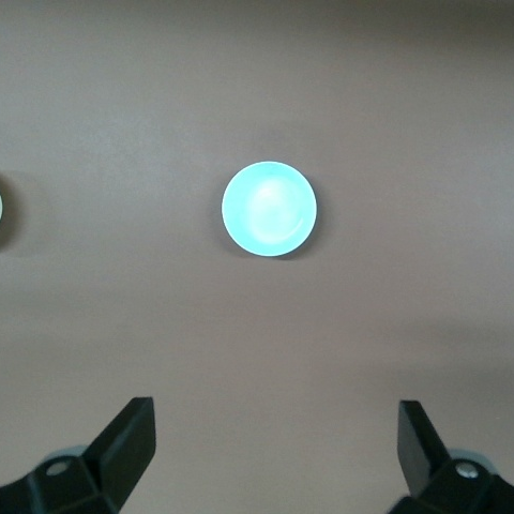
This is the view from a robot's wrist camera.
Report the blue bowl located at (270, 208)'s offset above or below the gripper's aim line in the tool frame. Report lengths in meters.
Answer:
up 0.081 m
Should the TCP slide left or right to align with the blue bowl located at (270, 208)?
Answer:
left
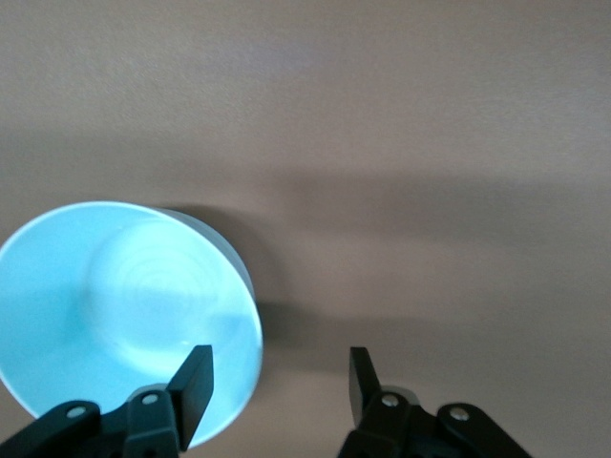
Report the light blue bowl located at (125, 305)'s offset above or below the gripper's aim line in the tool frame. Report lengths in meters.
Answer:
up 0.016 m
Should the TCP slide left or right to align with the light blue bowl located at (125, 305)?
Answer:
left
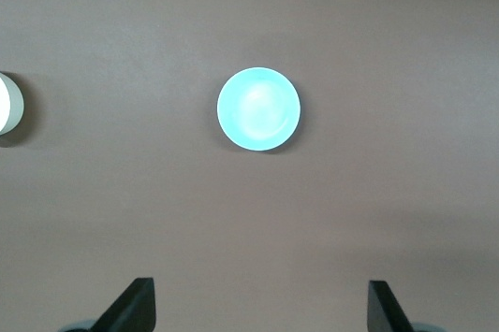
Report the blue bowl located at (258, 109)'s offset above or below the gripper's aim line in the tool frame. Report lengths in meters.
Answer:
up 0.085 m
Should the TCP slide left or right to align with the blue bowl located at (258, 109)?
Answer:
left
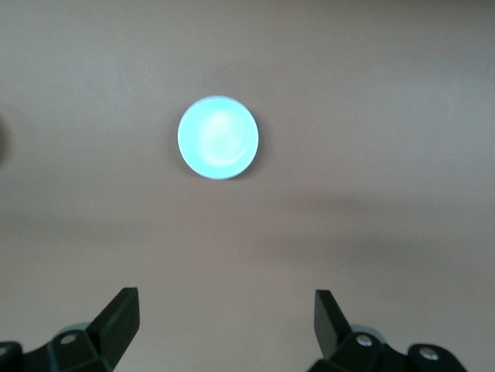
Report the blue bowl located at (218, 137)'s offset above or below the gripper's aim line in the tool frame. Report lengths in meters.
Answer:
up 0.101 m
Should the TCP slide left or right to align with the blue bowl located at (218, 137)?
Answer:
left
